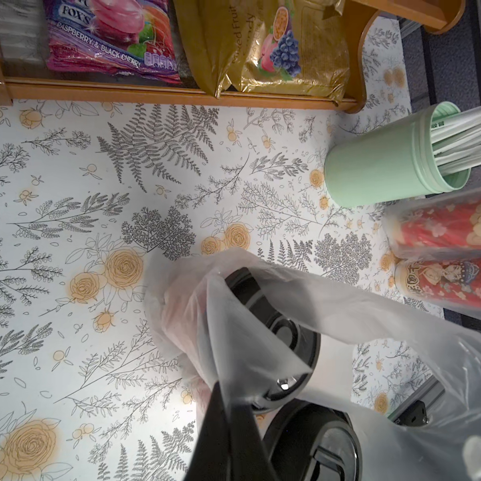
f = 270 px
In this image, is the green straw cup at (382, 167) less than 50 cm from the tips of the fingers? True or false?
true

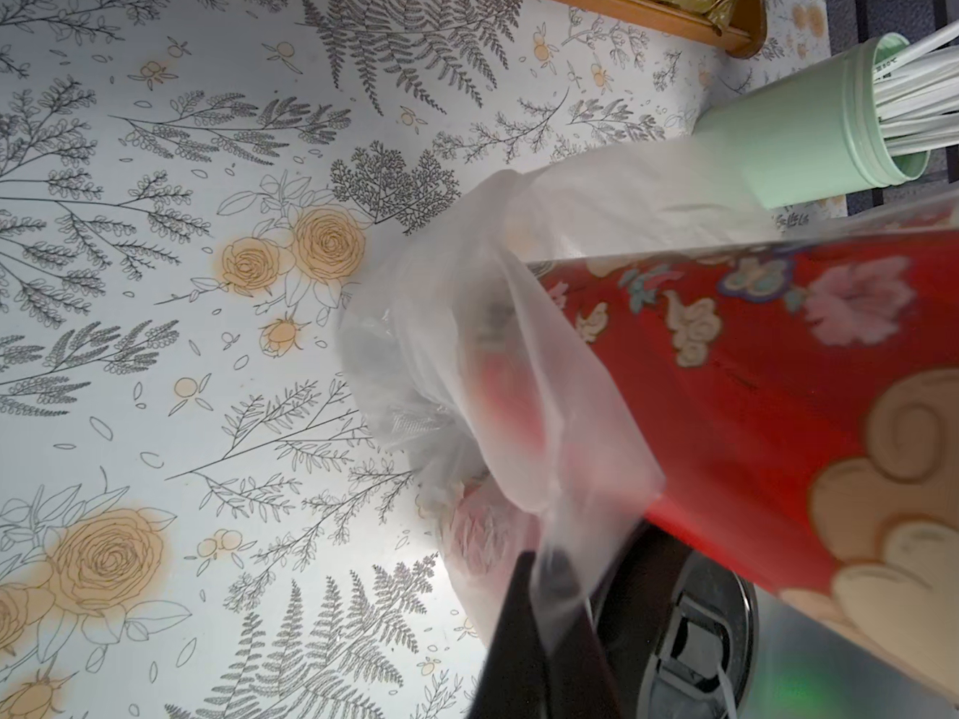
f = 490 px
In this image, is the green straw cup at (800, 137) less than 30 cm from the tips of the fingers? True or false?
false

